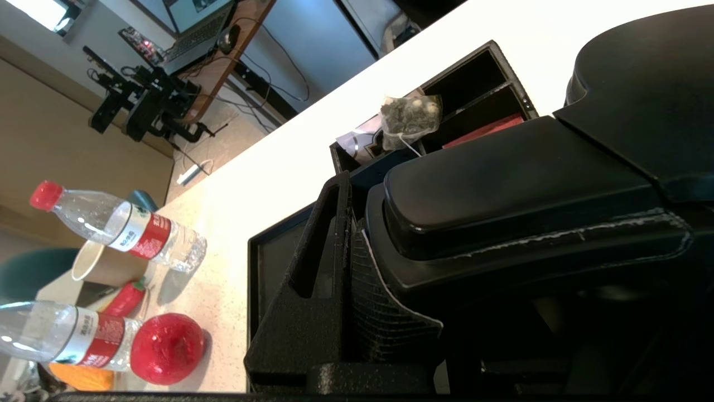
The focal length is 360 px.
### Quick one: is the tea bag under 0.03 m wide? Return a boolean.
false

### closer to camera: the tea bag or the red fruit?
the tea bag

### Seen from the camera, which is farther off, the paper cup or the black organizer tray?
the paper cup

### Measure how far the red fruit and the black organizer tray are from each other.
0.436 m

